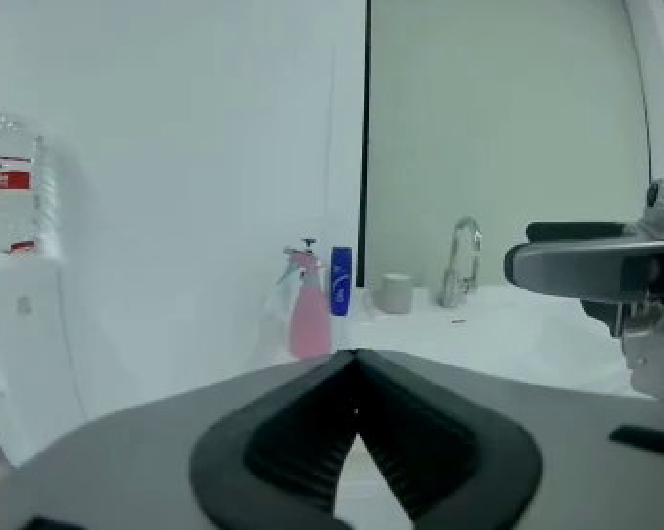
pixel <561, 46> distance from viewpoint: 0.79 metres
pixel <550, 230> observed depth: 0.23 metres
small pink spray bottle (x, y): <309, 309>
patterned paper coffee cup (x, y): not in this picture
